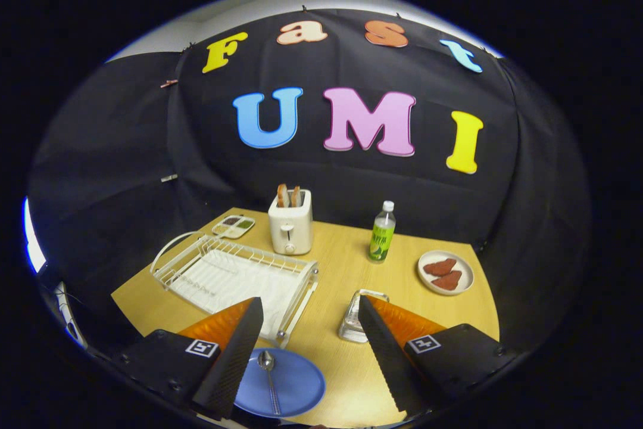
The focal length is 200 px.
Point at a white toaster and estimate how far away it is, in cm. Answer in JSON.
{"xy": [289, 219], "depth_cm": 53.4}
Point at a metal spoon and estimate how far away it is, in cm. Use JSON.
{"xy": [265, 359], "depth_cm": 27.3}
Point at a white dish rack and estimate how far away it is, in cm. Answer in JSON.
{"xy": [223, 271], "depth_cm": 51.4}
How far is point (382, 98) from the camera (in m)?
0.514
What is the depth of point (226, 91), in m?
0.618
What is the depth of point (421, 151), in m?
0.584
